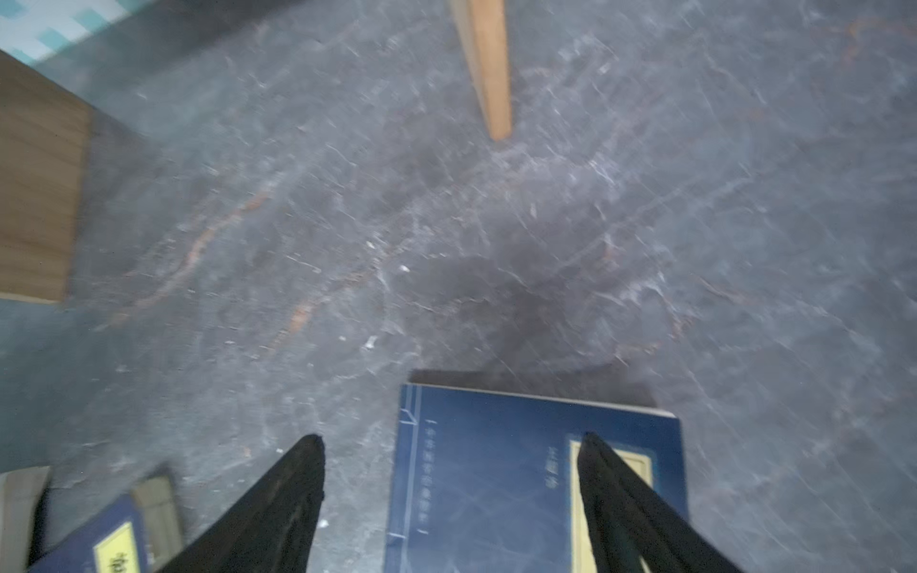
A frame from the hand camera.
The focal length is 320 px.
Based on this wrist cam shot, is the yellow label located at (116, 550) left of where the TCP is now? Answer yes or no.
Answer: yes
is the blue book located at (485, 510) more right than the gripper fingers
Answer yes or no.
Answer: yes
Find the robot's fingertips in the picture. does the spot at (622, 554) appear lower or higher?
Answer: lower
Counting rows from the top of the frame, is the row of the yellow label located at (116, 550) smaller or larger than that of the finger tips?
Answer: larger
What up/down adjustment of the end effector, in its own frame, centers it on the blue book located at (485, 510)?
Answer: 7.3 cm down
